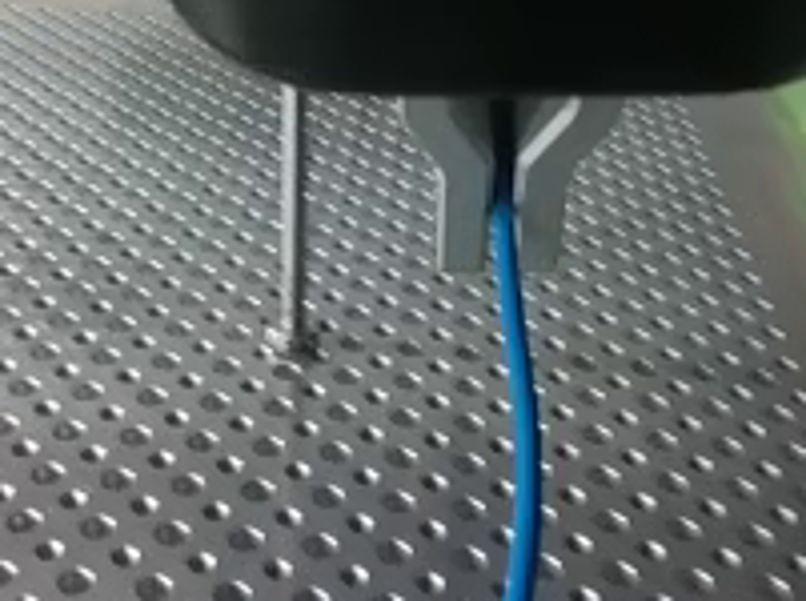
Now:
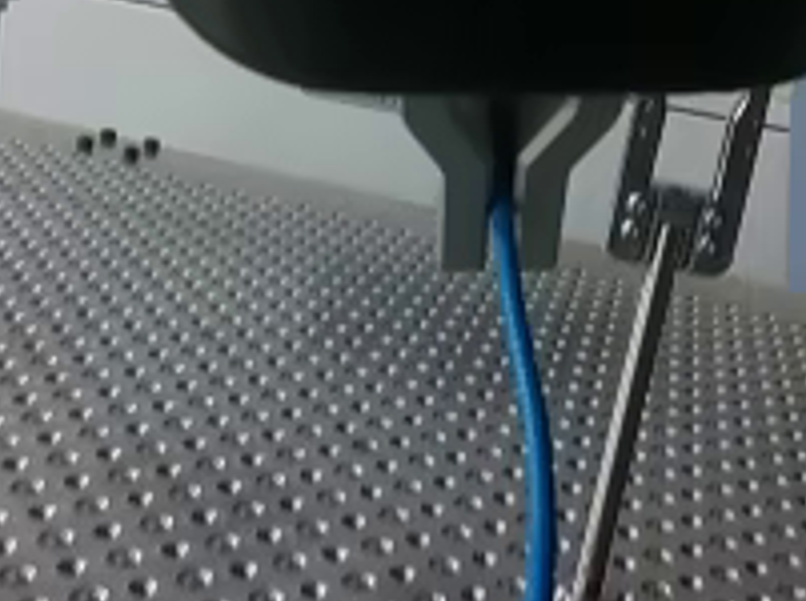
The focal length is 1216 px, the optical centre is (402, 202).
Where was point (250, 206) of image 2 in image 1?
[1, 18]
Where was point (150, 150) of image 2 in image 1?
out of view
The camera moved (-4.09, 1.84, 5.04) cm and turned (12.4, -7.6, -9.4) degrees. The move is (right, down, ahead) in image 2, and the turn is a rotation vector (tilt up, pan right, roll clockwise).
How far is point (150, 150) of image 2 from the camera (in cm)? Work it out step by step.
Match in image 1: out of view, so can't triangulate
Depth by eye ≈ 74.8 cm
